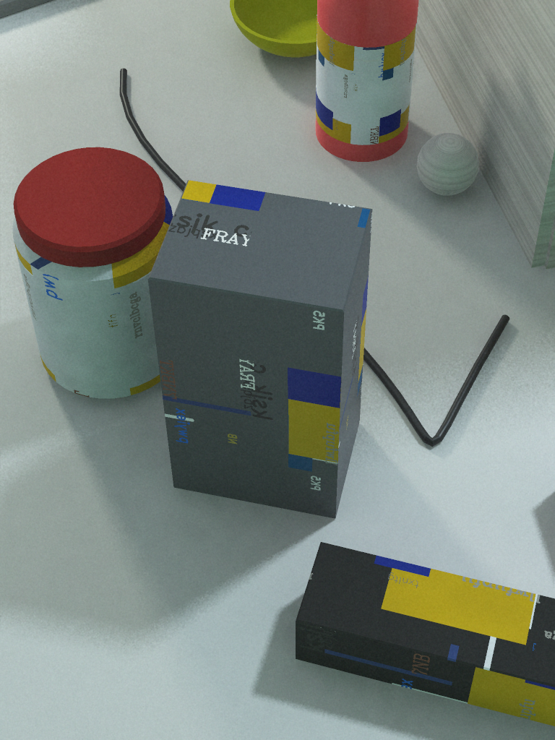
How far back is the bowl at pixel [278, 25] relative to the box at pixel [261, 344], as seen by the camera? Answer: Behind the box at pixel [261, 344], at a greater camera distance, sits the bowl at pixel [278, 25], by 14.3 inches.
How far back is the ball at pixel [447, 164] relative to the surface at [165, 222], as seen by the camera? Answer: Behind the surface at [165, 222], at a greater camera distance, sits the ball at pixel [447, 164], by 5.3 inches.
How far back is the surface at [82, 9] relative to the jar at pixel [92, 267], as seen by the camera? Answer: Behind the jar at pixel [92, 267], at a greater camera distance, sits the surface at [82, 9], by 12.5 inches.
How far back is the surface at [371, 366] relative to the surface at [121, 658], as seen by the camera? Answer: Behind the surface at [121, 658], at a greater camera distance, sits the surface at [371, 366], by 4.4 inches.
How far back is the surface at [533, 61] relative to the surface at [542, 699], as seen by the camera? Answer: Behind the surface at [542, 699], at a greater camera distance, sits the surface at [533, 61], by 5.3 inches.
